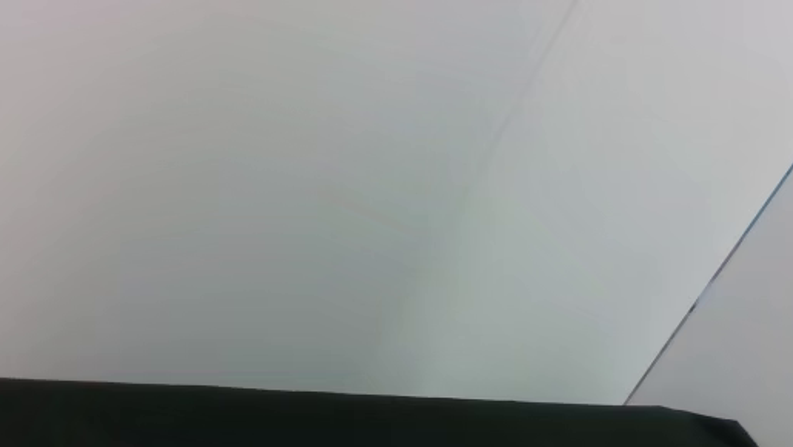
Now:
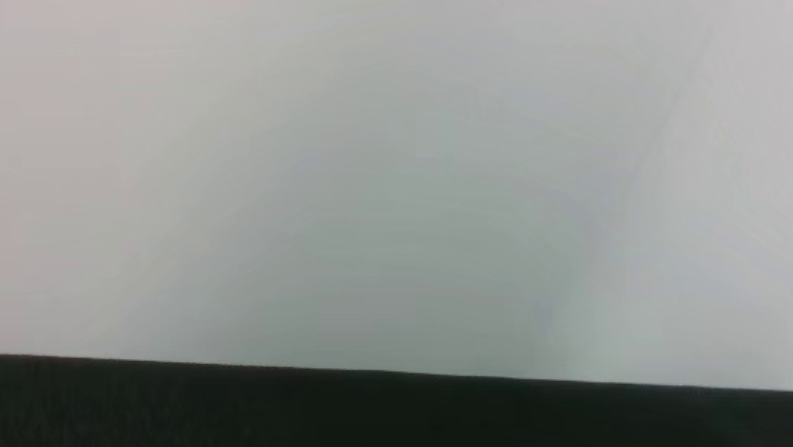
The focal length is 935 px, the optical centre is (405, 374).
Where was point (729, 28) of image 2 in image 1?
[549, 67]
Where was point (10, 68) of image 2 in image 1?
out of view
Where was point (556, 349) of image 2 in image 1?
[388, 363]
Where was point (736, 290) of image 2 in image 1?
[557, 309]
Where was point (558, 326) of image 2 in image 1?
[389, 341]
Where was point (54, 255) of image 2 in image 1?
out of view
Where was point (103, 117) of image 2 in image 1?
out of view
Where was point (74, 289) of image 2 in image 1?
out of view
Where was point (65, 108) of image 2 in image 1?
out of view
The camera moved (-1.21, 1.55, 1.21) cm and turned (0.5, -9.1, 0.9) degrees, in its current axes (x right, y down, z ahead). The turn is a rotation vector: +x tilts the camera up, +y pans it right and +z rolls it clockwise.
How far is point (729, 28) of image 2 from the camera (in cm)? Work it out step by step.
Same point in image 1: (549, 67)
Lens distortion: small
With the camera's turn undone = (549, 67) rotated by (-0.5, 9.1, -0.9) degrees = (700, 61)
Shift in y = 61 - 28 = 33 px
Pixels from centre = 61 - 374 = -313 px
Depth = (focal length * move down - pixels from centre * move ahead) / shift = (935 * 1.55 - (-313) * 1.21) / 33 = (1449.25 - (-378.73)) / 33 = 1827.98 / 33 = 55.4 cm
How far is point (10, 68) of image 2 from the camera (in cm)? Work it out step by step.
Same point in image 1: out of view, so can't triangulate
Depth by eye ≈ 38.6 cm
